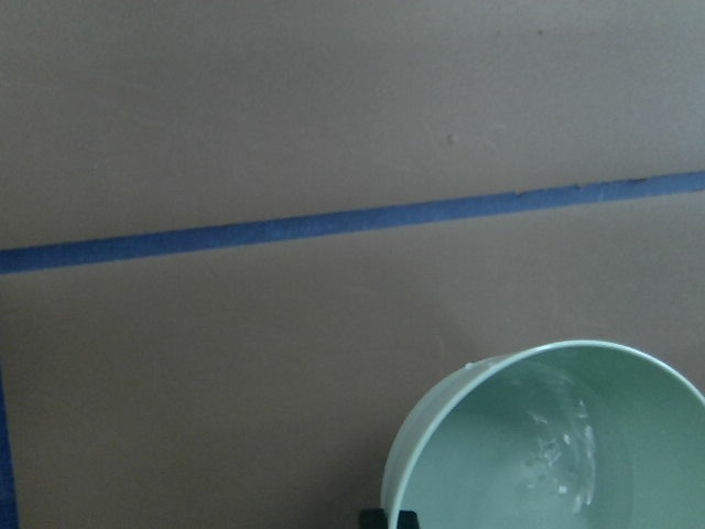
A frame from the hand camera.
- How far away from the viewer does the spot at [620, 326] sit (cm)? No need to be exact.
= 25
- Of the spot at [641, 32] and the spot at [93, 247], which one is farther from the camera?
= spot at [641, 32]
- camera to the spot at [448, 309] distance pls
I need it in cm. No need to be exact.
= 24
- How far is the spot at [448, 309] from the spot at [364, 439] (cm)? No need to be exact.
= 7
